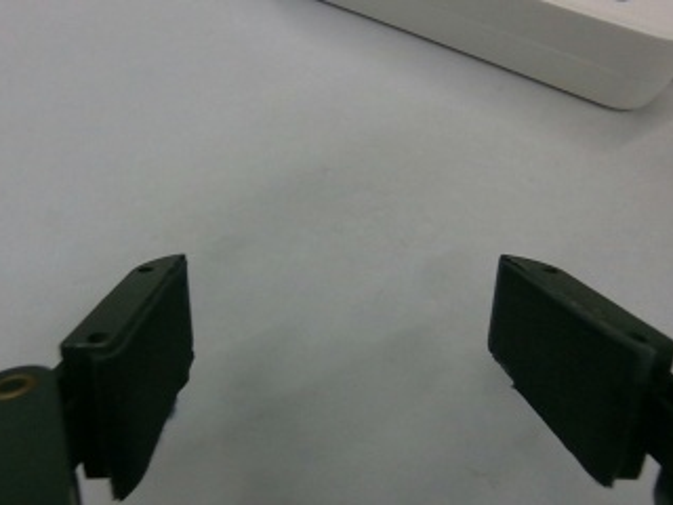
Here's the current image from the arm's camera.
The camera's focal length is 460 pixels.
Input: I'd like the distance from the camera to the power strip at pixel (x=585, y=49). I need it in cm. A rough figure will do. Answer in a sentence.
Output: From the viewpoint of this photo, the power strip at pixel (x=585, y=49) is 15 cm away.
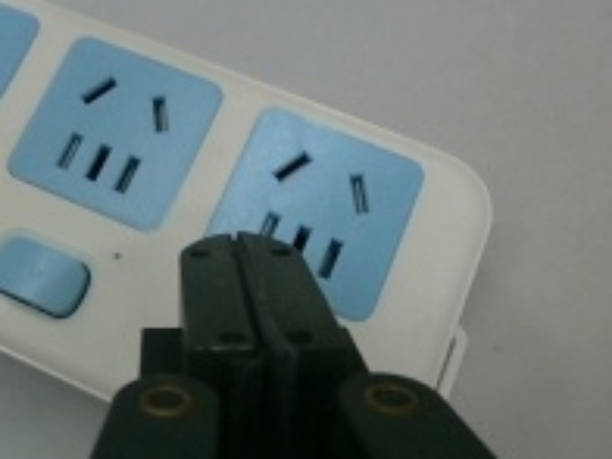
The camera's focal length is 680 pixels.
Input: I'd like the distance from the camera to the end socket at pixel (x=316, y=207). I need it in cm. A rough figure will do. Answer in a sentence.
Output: From the viewpoint of this photo, the end socket at pixel (x=316, y=207) is 13 cm away.
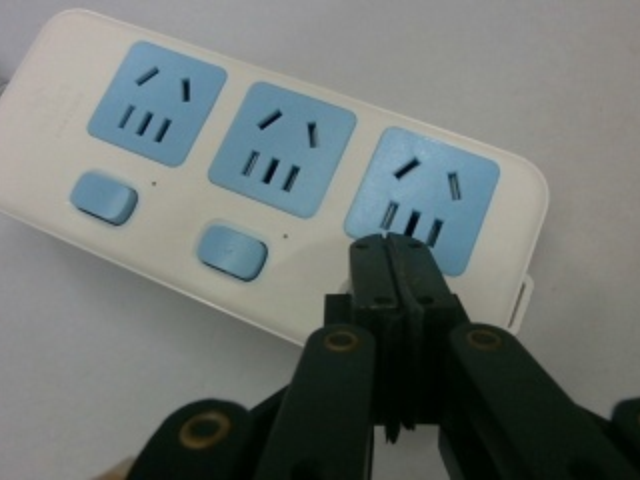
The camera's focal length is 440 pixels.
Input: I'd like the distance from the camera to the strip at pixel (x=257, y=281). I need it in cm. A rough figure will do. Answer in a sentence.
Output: From the viewpoint of this photo, the strip at pixel (x=257, y=281) is 12 cm away.
